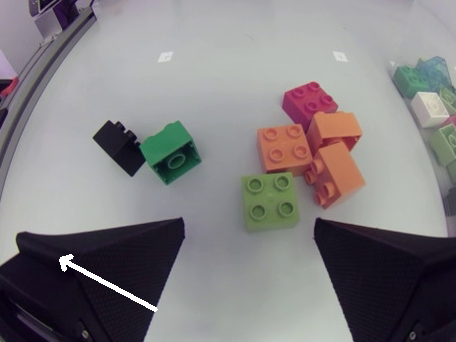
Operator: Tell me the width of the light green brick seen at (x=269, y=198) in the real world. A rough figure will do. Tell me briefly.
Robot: The breadth of the light green brick seen at (x=269, y=198) is about 3 centimeters.
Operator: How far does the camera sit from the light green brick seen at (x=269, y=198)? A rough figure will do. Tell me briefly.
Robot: The light green brick seen at (x=269, y=198) appears at a camera distance of 13 centimeters.
